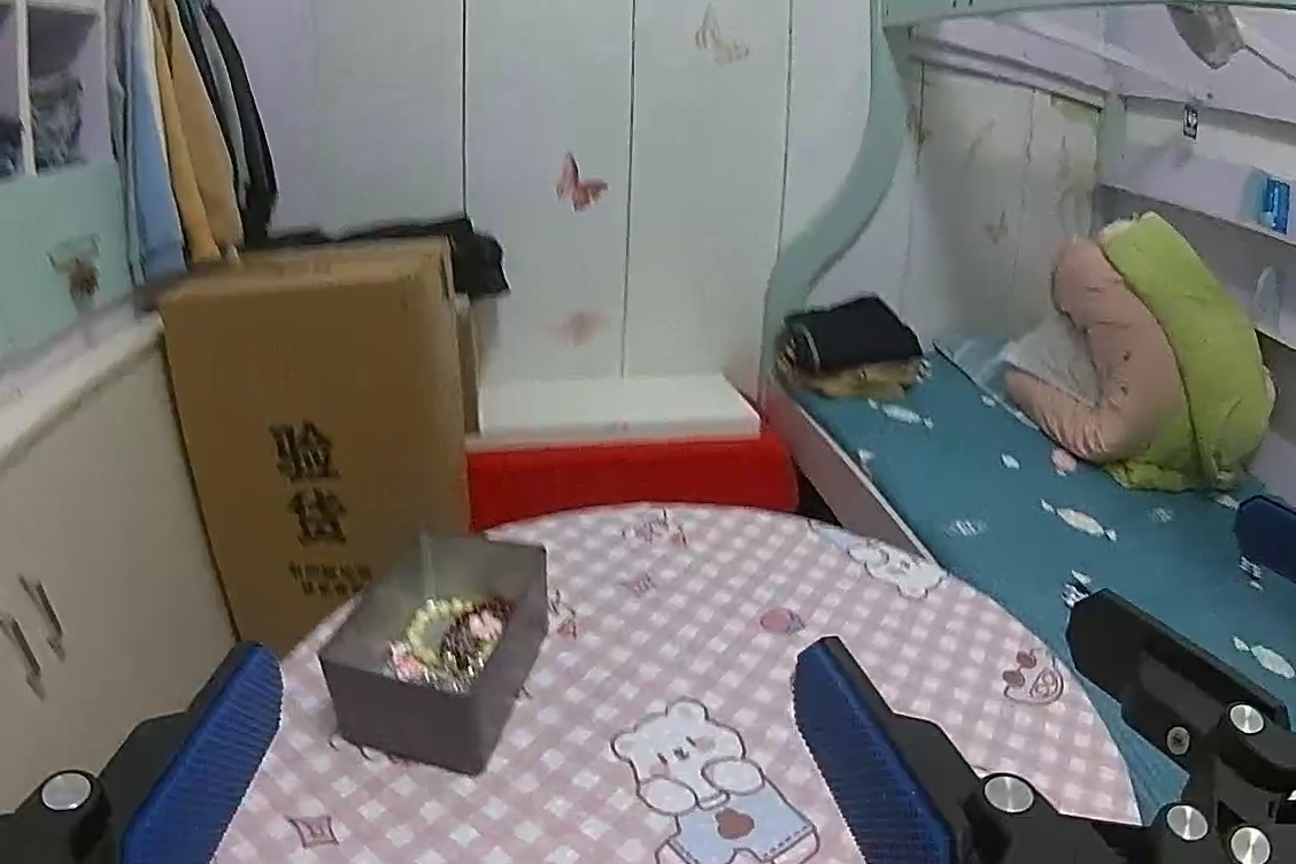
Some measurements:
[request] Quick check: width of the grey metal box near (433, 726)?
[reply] Probably around 0.112 m.
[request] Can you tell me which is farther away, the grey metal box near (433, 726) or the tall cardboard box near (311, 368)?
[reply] The tall cardboard box lies farther out.
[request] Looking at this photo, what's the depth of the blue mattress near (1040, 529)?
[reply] Close to 1.050 m.
